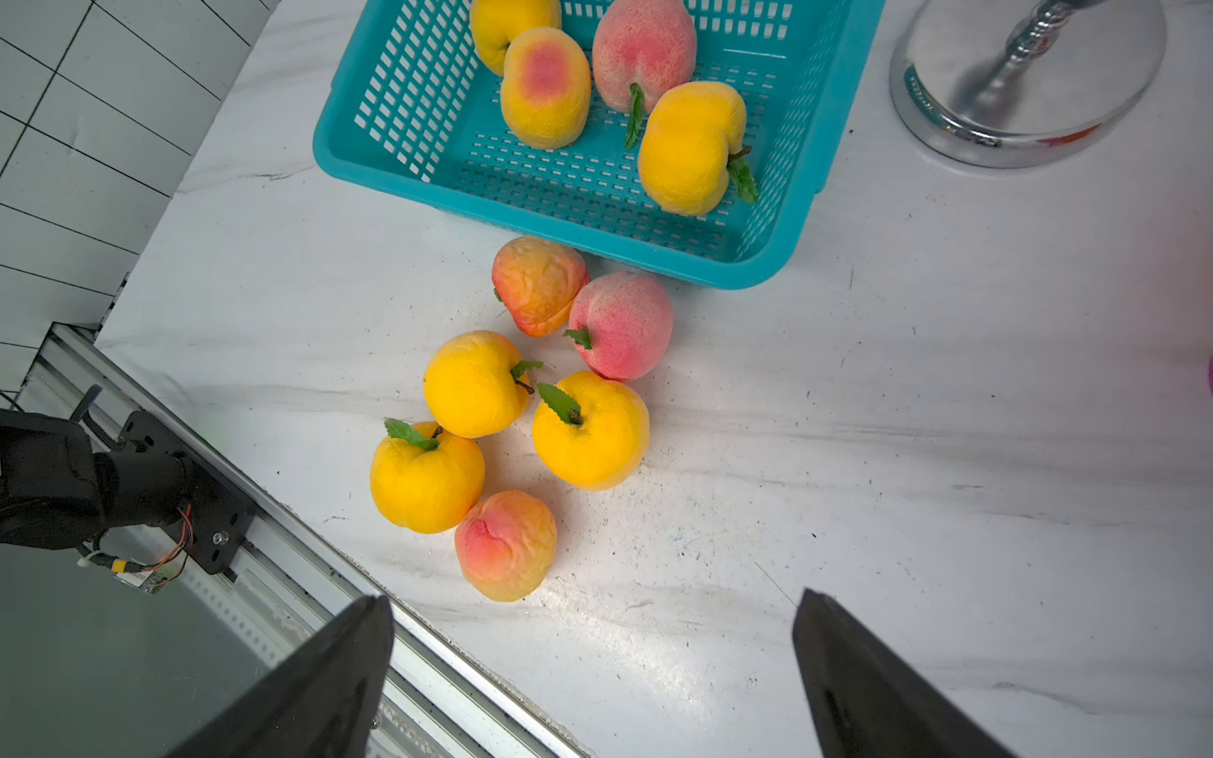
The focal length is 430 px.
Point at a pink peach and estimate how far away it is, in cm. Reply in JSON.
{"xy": [507, 530], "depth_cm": 27.3}
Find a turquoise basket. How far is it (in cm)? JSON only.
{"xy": [414, 138], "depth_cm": 38.2}
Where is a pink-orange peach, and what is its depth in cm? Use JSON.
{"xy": [541, 275], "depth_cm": 30.5}
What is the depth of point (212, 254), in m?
0.479
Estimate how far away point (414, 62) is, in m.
0.364
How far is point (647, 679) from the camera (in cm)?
29.5
